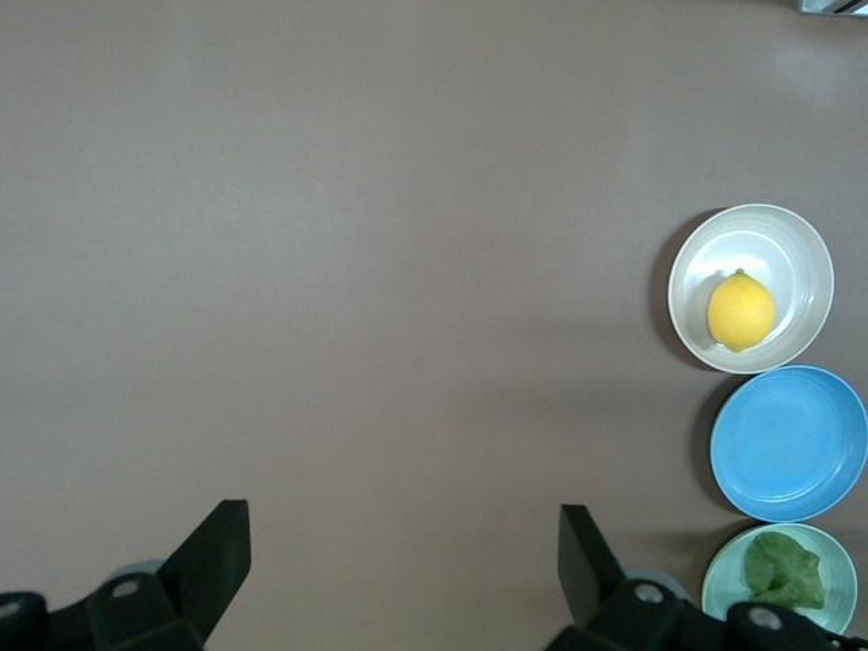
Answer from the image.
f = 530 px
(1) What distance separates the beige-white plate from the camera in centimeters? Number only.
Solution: 61.6
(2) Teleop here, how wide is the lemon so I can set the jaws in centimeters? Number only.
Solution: 7.6
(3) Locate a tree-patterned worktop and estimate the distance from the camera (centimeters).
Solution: Not in view.
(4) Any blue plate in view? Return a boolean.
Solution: True
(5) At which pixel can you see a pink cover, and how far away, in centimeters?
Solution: Not in frame.
